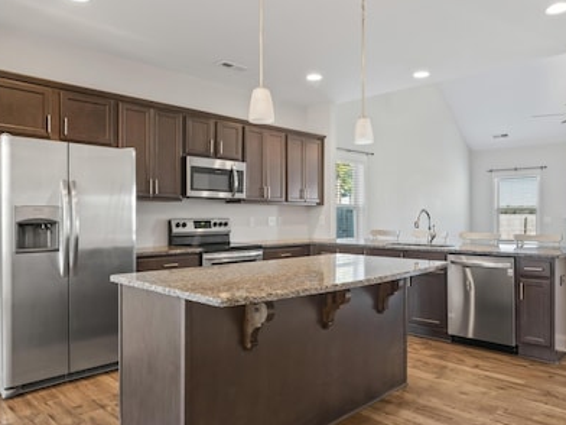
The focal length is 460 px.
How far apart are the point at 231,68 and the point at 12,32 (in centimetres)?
188

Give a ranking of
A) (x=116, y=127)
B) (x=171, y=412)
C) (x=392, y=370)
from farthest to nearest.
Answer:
1. (x=116, y=127)
2. (x=392, y=370)
3. (x=171, y=412)

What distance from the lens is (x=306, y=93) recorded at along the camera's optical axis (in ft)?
18.6

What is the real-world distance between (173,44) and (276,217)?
8.42ft

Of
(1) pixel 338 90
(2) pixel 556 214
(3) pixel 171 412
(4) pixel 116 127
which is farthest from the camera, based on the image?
(2) pixel 556 214

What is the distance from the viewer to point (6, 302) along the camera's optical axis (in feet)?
10.4

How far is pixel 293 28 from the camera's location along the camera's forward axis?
3.74m

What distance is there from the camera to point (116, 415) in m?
2.83

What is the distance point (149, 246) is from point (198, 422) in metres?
2.94

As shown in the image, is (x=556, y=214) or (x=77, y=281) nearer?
(x=77, y=281)

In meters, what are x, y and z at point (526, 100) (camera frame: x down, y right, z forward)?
(-1.89, 4.12, 7.64)

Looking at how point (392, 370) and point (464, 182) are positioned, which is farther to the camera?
point (464, 182)

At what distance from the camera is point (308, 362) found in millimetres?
2512

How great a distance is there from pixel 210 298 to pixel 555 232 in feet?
29.0

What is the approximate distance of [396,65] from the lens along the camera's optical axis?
4604mm

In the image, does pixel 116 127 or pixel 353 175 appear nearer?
pixel 116 127

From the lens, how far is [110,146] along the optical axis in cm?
421

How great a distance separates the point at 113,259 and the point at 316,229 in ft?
10.5

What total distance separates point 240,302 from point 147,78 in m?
3.66

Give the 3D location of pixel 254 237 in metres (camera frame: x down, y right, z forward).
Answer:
(0.32, -0.34, 5.72)

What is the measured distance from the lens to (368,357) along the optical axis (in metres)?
2.93

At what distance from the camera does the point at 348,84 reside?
208 inches

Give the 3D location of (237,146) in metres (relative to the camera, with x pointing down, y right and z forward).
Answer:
(-0.73, -0.50, 5.19)
